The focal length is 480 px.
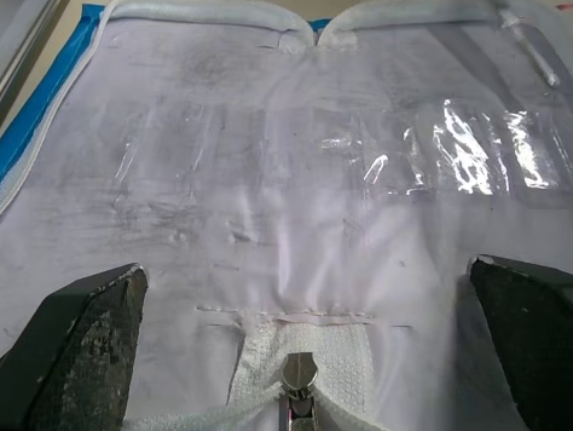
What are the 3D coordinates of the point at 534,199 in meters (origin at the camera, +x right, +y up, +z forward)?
(0.059, 0.004, 0.114)

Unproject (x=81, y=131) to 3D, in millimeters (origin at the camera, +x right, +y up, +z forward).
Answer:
(-58, 24, 132)

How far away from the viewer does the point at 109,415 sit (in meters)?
0.07

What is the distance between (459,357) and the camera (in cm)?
8.8

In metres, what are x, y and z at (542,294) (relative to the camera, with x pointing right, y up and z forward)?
(0.040, -0.012, 0.075)

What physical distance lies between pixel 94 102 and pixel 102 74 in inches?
0.67

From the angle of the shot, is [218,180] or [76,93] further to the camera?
[76,93]

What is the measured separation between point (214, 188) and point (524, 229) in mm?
72

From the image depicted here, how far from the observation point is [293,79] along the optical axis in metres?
0.15

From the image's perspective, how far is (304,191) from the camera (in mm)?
115

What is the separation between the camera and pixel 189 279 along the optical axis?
0.10 meters

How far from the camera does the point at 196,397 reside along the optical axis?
8.1cm

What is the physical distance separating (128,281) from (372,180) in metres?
0.06

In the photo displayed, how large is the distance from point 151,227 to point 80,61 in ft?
0.28

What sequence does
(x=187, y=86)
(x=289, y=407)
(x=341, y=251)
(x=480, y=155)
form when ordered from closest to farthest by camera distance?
(x=289, y=407), (x=341, y=251), (x=480, y=155), (x=187, y=86)

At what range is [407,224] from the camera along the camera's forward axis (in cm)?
10.8

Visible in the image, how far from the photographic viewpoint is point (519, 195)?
4.52 inches

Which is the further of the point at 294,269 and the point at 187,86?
the point at 187,86

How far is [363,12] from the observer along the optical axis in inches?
6.79

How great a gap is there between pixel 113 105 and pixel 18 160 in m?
0.03

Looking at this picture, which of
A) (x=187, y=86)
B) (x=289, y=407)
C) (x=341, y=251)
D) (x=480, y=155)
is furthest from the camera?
(x=187, y=86)

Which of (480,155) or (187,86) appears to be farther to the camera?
(187,86)

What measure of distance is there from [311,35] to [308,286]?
110mm
